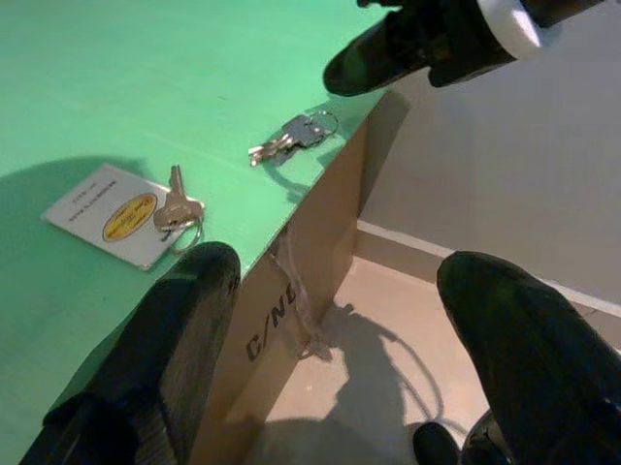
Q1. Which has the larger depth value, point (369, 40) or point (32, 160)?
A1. Point (32, 160), it's more distant.

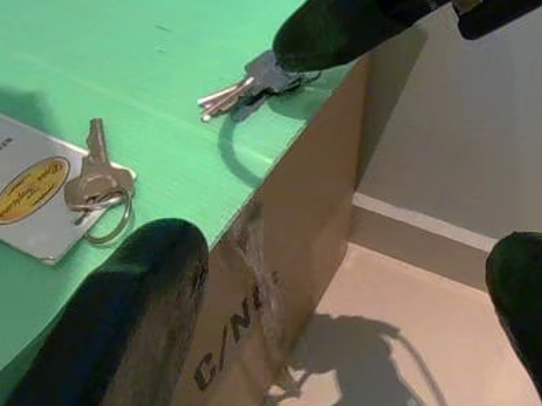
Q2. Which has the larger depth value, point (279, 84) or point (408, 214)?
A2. Point (408, 214), it's more distant.

